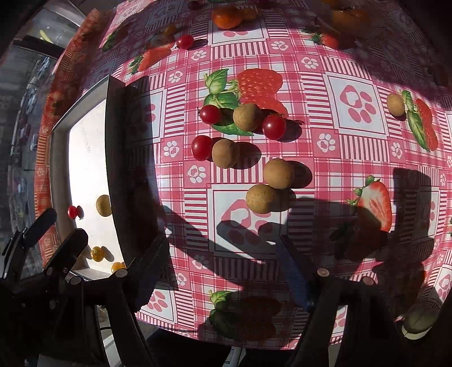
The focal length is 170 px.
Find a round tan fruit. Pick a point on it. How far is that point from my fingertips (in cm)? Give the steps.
Where the fingertips would meet: pixel (223, 240), depth ≈ 12.9 cm
Round tan fruit: pixel (278, 171), depth ≈ 12.9 cm
Ahead = object depth - fingertip depth = 12.9 - 12.9 = 0.0 cm
Right of the fingertips ≈ 4.3 cm
Down from the fingertips ≈ -5.3 cm
Straight-line distance = √(ahead² + right² + down²) = √(0.0² + 4.3² + (-5.3)²) = 6.8 cm
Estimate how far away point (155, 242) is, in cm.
10.2
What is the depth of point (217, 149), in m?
0.142
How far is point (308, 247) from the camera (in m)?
0.146
